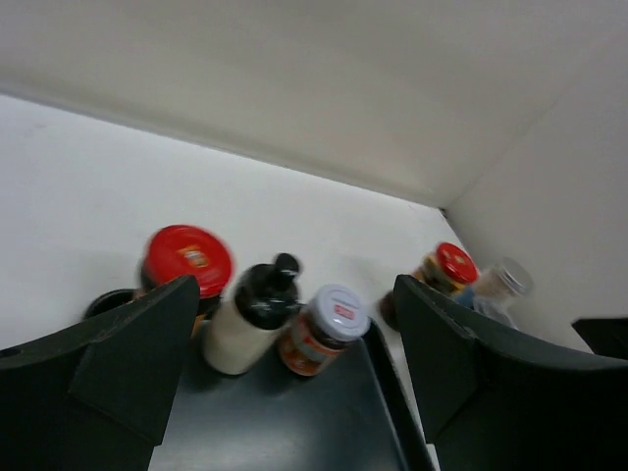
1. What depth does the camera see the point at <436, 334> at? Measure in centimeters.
Around 10.0 centimeters.
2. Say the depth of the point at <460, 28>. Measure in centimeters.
Around 59.7 centimeters.
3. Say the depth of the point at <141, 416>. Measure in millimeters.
Around 102 millimeters.
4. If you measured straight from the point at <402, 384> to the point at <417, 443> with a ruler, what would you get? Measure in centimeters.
Around 8.0 centimeters.
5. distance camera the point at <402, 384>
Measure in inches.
Around 19.1 inches.
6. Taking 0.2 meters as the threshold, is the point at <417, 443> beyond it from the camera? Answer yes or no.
Yes.
